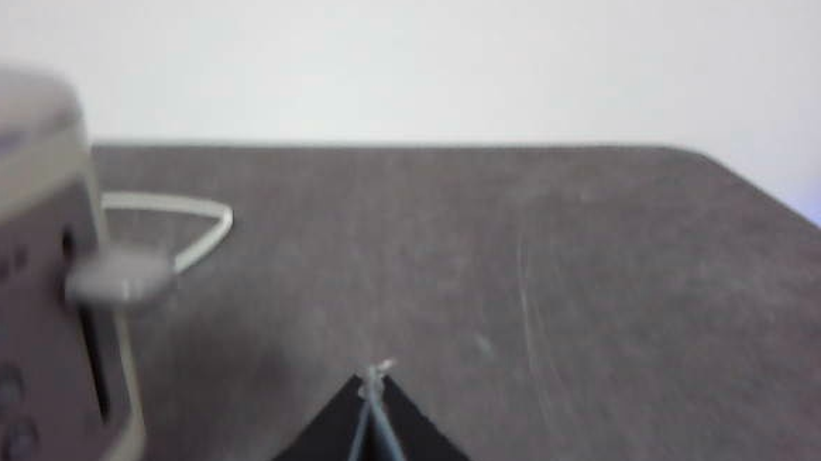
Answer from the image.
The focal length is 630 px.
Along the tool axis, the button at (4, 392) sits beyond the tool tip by 45mm.
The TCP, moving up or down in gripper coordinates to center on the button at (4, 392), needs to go 30mm down.
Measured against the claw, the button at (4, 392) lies left.
